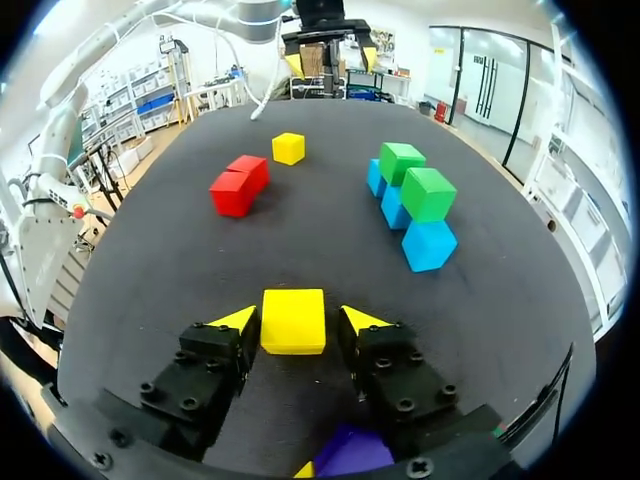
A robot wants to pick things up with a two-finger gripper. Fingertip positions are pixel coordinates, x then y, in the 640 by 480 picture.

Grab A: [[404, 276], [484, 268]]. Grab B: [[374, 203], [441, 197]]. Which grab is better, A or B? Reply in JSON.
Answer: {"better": "B", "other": "misses"}

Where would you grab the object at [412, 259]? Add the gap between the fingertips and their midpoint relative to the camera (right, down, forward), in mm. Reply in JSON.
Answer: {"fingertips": [[371, 189], [461, 224]], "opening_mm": 83, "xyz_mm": [90, -21, 152]}

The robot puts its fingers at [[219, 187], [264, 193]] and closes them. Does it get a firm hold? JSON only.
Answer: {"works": true}

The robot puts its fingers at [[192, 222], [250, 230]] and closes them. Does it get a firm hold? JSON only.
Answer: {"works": false, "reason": "misses"}

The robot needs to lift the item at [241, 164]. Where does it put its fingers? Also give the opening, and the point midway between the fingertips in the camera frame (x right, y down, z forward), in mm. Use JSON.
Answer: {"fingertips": [[209, 198], [263, 201]], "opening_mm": 60, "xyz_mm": [-69, -31, 195]}

